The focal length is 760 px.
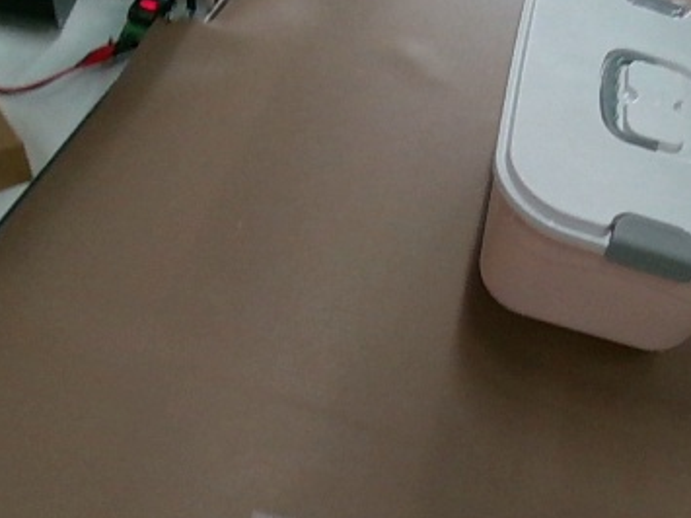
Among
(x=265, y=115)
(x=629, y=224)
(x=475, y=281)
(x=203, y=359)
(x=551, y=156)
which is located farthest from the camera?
(x=265, y=115)

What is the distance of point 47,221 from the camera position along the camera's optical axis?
2.086 ft

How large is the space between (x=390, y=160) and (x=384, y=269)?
0.434ft

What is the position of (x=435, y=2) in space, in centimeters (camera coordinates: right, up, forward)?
(10.8, 30.6, 90.5)

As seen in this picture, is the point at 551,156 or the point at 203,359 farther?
the point at 203,359

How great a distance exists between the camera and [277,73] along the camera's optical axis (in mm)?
787

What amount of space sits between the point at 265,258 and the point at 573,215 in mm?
262

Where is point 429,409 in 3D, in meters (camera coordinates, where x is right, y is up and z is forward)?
(0.065, -0.116, 0.575)

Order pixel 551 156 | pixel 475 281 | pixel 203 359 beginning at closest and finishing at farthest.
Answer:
pixel 551 156, pixel 203 359, pixel 475 281

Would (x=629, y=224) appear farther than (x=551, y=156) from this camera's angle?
No

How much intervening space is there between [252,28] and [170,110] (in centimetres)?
15.5

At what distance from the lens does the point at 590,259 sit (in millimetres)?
520

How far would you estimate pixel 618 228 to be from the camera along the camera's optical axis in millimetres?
501

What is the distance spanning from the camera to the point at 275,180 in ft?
2.291

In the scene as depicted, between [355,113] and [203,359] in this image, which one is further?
[355,113]

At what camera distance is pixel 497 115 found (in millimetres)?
795

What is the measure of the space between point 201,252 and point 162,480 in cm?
19.7

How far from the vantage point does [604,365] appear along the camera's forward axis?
0.620 metres

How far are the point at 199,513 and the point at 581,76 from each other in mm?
439

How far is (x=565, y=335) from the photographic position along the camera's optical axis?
0.634m

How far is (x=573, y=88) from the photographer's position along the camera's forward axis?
23.20 inches

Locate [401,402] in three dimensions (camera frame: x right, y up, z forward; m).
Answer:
(0.044, -0.110, 0.576)

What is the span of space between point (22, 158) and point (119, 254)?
0.354ft
